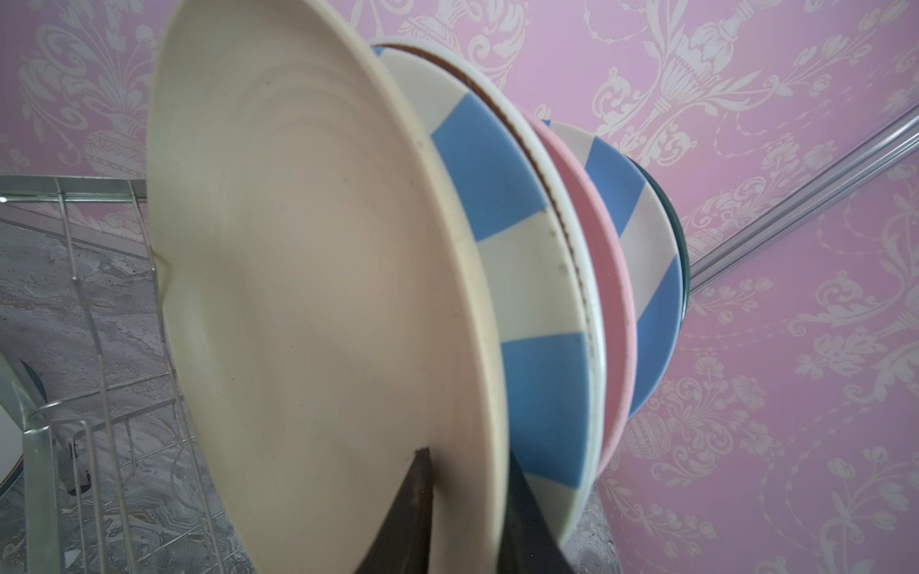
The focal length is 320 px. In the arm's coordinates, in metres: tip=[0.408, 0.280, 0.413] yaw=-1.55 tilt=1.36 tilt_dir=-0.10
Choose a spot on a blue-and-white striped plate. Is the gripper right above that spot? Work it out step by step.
Blue-and-white striped plate: at (569, 415)
Spot straight below the gripper: (461, 465)
Error right in the picture: about 0.008 m
Error up in the picture: about 0.000 m
Picture right, in the arm's axes = (cos(yaw), sin(yaw)) = (cos(-1.55), sin(-1.55)) = (0.021, -1.000)
Picture up, in the arm's axes = (-sin(yaw), cos(yaw)) = (1.000, 0.021)
Move = error right * picture right + error up * picture up = 0.008 * (0.021, -1.000) + 0.000 * (1.000, 0.021) = (0.000, -0.008) m
New position = tip + move = (0.408, 0.280) + (0.000, -0.008) = (0.408, 0.272) m
Distance to move = sqrt(0.000^2 + (-0.008)^2) = 0.008 m
Lined up (within 0.02 m)? 0.008 < 0.02, so yes
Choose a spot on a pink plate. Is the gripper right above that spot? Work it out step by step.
Pink plate: at (623, 312)
Spot straight below the gripper: (461, 465)
Error right in the picture: about 0.033 m
Error up in the picture: about 0.034 m
Picture right, in the arm's axes = (cos(yaw), sin(yaw)) = (cos(-1.55), sin(-1.55)) = (0.021, -1.000)
Picture up, in the arm's axes = (-sin(yaw), cos(yaw)) = (1.000, 0.021)
Move = error right * picture right + error up * picture up = 0.033 * (0.021, -1.000) + 0.034 * (1.000, 0.021) = (0.035, -0.032) m
New position = tip + move = (0.408, 0.280) + (0.035, -0.032) = (0.443, 0.248) m
Distance to move = sqrt(0.035^2 + (-0.032)^2) = 0.047 m
Lined up (within 0.02 m)? 0.047 >= 0.02, so no
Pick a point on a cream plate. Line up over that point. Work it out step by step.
Cream plate: at (308, 142)
Spot straight below the gripper: (461, 465)
Error right in the picture: about -0.075 m
Error up in the picture: about 0.059 m
Picture right, in the arm's axes = (cos(yaw), sin(yaw)) = (cos(-1.55), sin(-1.55)) = (0.021, -1.000)
Picture up, in the arm's axes = (-sin(yaw), cos(yaw)) = (1.000, 0.021)
Move = error right * picture right + error up * picture up = -0.075 * (0.021, -1.000) + 0.059 * (1.000, 0.021) = (0.057, 0.076) m
New position = tip + move = (0.408, 0.280) + (0.057, 0.076) = (0.465, 0.356) m
Distance to move = sqrt(0.057^2 + 0.076^2) = 0.095 m
Lined up to begin with (within 0.02 m)? 0.095 >= 0.02, so no
